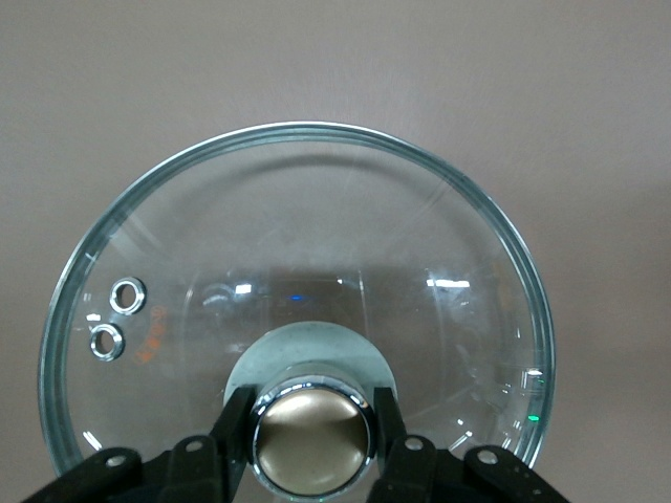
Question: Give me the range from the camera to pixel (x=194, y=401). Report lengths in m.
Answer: 0.220m.

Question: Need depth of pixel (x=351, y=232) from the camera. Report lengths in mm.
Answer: 214mm.

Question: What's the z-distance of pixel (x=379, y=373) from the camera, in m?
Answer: 0.154m.

